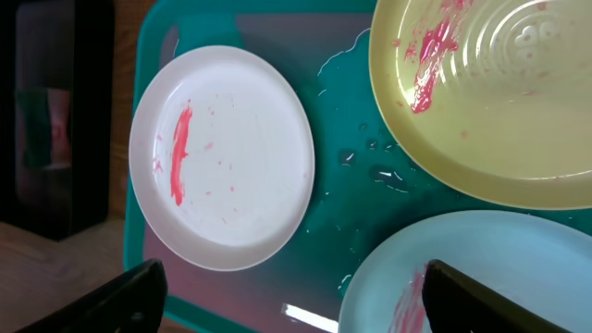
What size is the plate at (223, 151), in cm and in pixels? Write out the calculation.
Real span ≈ 18.7 cm
Edges: (222, 46), (222, 270)
Span in pixels = 270 − 46 = 224 px
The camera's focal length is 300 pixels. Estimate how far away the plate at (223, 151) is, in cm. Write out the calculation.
Depth = focal length × real span ÷ span in pixels = 300 × 18.7 ÷ 224 = 25.0 cm
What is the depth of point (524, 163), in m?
0.179
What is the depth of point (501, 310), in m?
0.062
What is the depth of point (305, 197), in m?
0.227
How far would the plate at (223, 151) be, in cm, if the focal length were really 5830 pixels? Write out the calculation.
Depth = focal length × real span ÷ span in pixels = 5830 × 18.7 ÷ 224 = 486.7 cm
